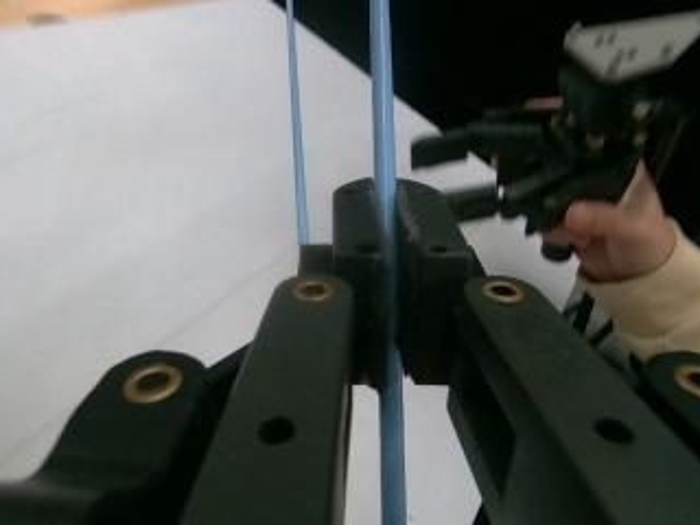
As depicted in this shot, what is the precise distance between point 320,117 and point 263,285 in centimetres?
22.2

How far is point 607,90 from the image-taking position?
263 millimetres

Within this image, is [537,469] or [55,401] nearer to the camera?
[537,469]

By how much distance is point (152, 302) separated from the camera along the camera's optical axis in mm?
284

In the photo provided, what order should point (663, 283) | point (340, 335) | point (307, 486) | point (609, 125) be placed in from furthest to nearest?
point (663, 283) → point (609, 125) → point (340, 335) → point (307, 486)

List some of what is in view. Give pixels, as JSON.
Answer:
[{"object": "wire", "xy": [381, 108]}]

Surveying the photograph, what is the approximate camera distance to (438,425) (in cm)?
30.7

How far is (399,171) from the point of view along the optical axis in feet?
1.525

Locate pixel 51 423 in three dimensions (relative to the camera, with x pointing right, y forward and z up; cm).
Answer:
(-14.3, 22.6, -7.7)

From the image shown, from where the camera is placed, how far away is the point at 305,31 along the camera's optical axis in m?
0.573

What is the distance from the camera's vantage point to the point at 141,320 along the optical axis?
275 mm

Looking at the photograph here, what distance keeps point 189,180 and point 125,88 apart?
11.1cm

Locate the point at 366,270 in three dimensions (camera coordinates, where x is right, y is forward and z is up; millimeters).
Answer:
(3, 89, -1)

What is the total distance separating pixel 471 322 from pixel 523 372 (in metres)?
0.016

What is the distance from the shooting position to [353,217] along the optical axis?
0.103 meters

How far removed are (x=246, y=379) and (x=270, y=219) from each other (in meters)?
0.309

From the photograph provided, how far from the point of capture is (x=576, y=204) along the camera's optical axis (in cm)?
28.5

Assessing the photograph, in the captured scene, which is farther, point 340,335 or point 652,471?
point 340,335
